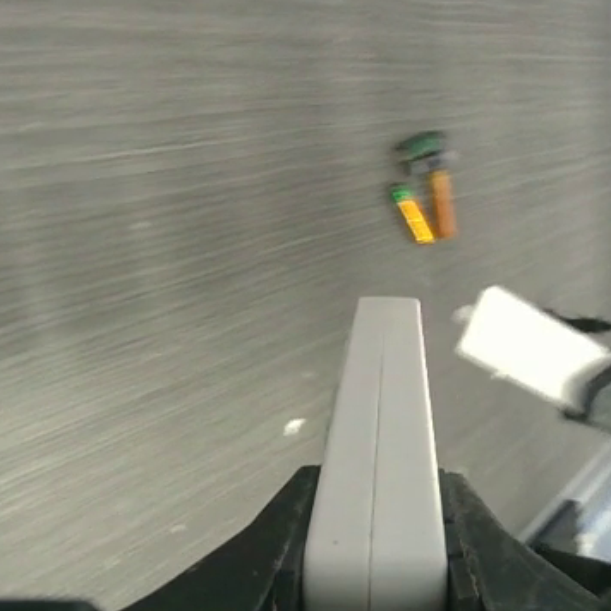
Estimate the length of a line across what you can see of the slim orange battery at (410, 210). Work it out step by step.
Real size ≈ 4.2 cm
Opposite edges: (396, 183), (427, 243)
Apparent size = √((427 − 396)² + (243 − 183)²) = 68 px
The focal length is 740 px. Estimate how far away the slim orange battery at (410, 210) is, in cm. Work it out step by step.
Depth = focal length × real size / apparent size = 740 × 4.2 / 68 = 45.7 cm
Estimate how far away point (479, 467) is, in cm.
55.9
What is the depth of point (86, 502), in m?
0.291
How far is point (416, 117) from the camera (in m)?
0.448
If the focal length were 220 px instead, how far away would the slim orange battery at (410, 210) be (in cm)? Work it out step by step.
Depth = focal length × real size / apparent size = 220 × 4.2 / 68 = 13.6 cm
